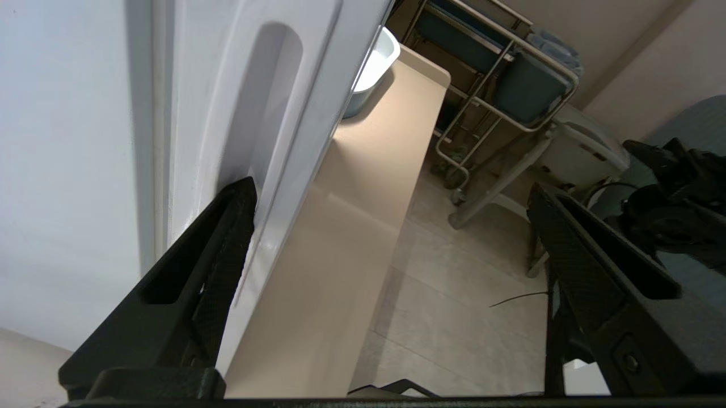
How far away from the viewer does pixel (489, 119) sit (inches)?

75.9 inches

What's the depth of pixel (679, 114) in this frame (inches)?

72.4 inches

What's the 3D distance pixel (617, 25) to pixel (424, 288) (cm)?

159.4 centimetres

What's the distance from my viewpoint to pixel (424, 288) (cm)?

168.5 centimetres

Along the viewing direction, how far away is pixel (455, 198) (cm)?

212.9 centimetres

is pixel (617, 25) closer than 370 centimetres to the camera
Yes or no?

yes

